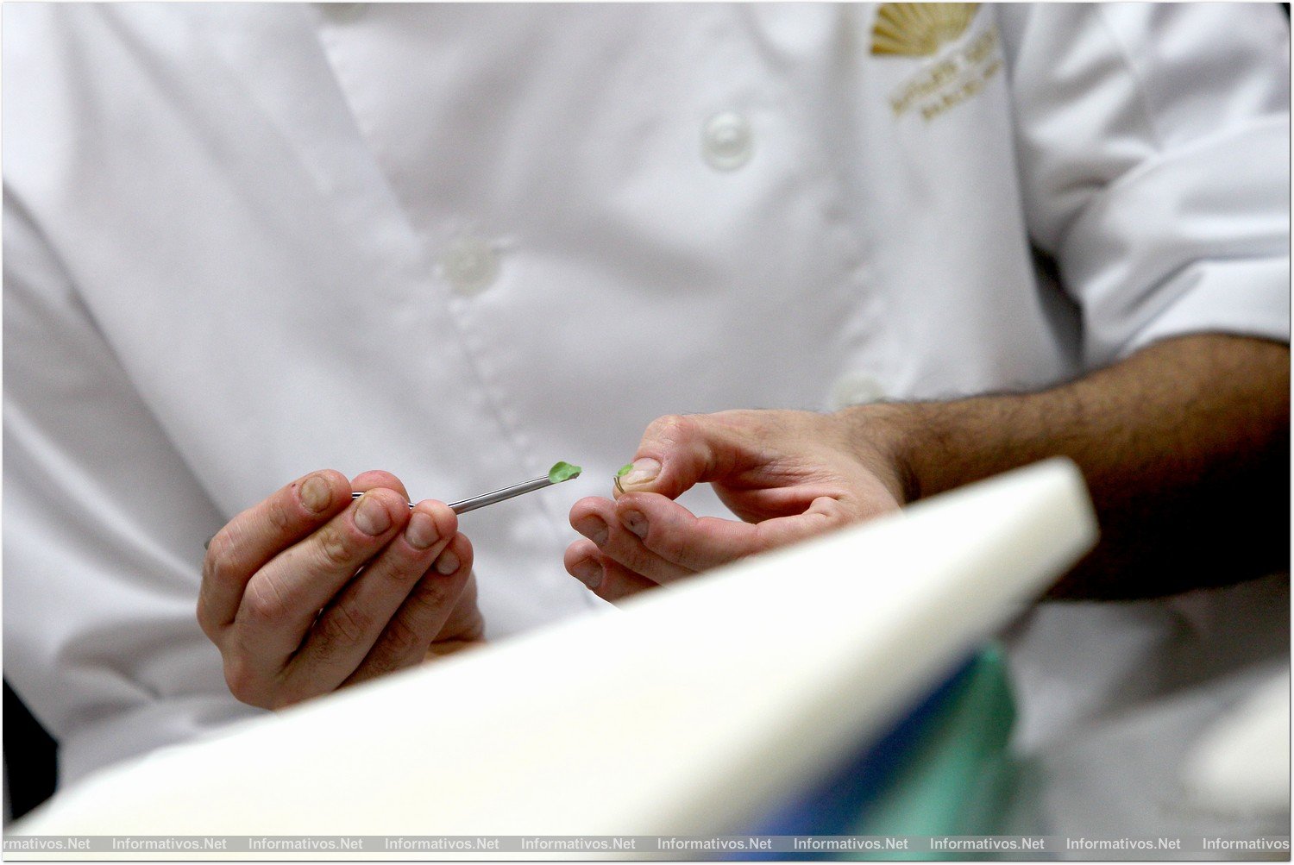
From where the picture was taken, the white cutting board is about 372 mm away.
